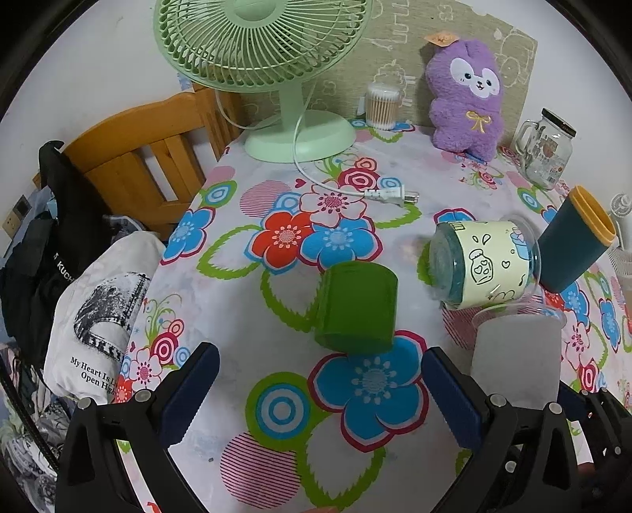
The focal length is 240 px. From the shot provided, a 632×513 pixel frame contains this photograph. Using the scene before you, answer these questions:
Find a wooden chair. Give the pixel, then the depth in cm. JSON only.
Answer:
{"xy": [150, 146], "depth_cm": 39.6}

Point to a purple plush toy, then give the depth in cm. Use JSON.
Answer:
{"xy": [466, 99], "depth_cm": 23.7}

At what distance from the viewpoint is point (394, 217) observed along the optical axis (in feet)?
0.772

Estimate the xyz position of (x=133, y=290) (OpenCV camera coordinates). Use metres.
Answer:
(-0.324, 0.025, 0.335)

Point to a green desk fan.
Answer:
[277, 59]

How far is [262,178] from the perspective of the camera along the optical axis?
283 millimetres

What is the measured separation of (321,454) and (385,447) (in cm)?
4.3

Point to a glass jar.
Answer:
(547,148)

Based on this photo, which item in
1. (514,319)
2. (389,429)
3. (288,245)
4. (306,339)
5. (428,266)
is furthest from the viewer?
(288,245)

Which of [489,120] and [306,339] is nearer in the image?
[306,339]

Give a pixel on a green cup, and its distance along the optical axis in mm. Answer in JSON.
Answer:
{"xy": [358, 308], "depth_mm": 136}

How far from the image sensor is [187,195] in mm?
534

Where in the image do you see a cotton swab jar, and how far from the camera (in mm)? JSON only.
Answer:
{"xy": [381, 107], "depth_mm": 319}

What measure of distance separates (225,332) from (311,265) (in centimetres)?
9.1

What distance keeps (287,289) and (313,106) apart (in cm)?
37.2

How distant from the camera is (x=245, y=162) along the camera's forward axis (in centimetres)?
30.9

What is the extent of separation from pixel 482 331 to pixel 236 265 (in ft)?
0.673

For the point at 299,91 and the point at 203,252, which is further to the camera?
the point at 299,91

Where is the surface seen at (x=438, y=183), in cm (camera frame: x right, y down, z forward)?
(15.3, -11.8, 26.7)

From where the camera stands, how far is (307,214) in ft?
0.796

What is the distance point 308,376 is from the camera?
0.159m

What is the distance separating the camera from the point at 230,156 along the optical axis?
323 mm

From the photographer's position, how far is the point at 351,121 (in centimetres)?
37.4
